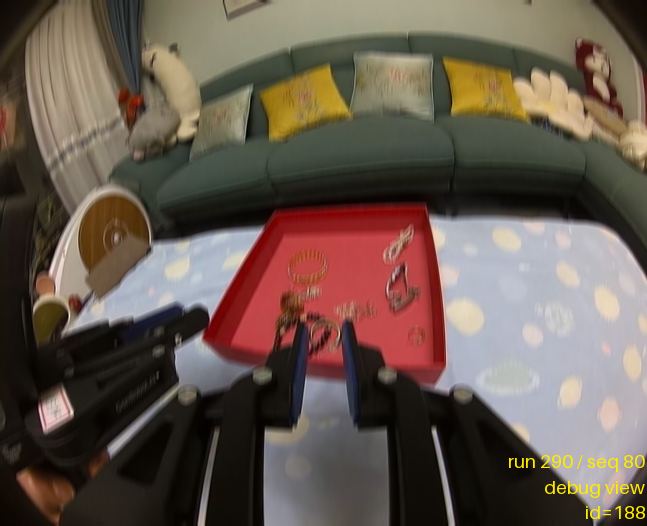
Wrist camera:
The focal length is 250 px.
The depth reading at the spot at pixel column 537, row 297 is 0.225m.
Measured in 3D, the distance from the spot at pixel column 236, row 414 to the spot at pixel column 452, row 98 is 1.370m.
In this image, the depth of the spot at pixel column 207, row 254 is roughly 0.441m.
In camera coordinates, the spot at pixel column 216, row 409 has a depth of 0.063m.
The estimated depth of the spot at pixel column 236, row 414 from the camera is 0.057m.
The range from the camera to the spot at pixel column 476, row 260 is 0.295m.
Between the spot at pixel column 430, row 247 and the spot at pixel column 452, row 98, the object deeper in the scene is the spot at pixel column 452, row 98.
